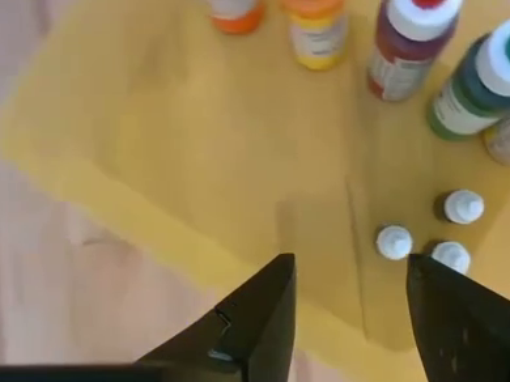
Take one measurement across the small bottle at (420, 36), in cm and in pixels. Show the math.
Real size ~ 3.1 cm
Endpoints: (377, 25), (447, 43)
Size in the image = sqrt((447 - 377)**2 + (43 - 25)**2) = 72 px
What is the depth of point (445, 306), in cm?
8.7
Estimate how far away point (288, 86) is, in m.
0.26
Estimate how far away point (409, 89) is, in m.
0.23
